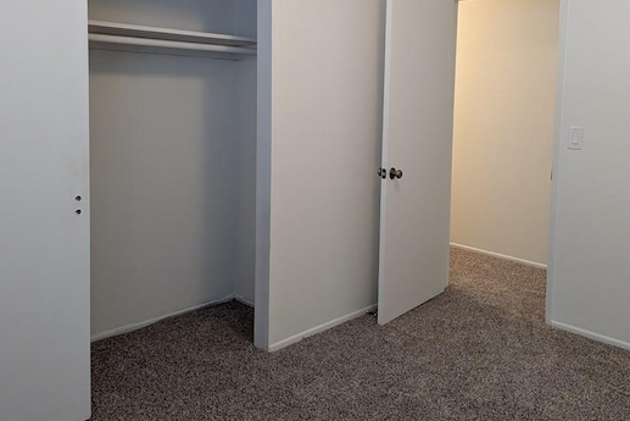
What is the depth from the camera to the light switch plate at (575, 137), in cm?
325.0
